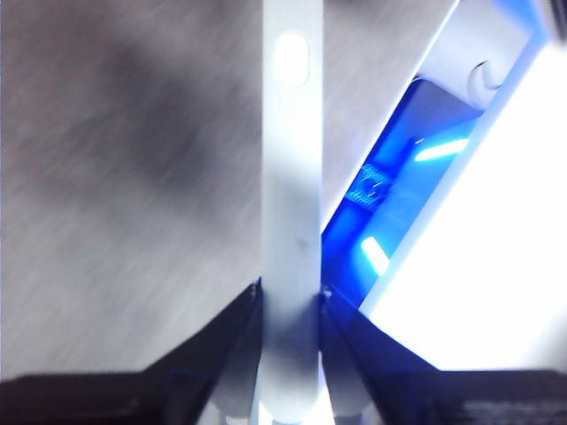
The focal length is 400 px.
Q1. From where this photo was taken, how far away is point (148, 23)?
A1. 0.202 metres

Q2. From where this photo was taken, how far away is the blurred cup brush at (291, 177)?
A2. 0.113 metres

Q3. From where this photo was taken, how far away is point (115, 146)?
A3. 0.210 metres

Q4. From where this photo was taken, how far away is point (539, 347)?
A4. 0.250 metres

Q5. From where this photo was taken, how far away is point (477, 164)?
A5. 0.224 metres

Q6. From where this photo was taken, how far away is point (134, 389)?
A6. 0.055 metres

